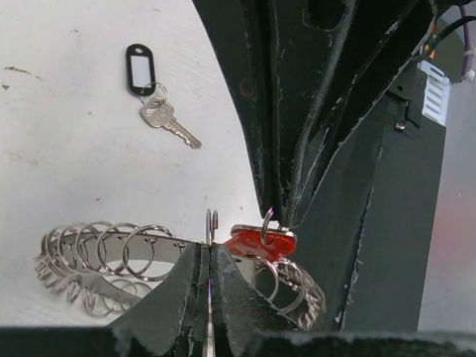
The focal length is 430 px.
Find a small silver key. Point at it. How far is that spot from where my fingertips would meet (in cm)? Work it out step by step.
Where the fingertips would meet: pixel (210, 256), depth ≈ 14.9 cm
Small silver key: pixel (157, 110), depth ≈ 32.7 cm
Forward = object depth - fingertip depth = 32.7 - 14.9 = 17.8 cm
Right of the fingertips ≈ -4.2 cm
Down from the fingertips ≈ -8.8 cm
Straight-line distance = √(forward² + right² + down²) = √(17.8² + (-4.2)² + (-8.8)²) = 20.3 cm
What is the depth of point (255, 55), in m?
0.10
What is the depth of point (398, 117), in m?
0.41
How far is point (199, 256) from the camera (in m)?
0.13
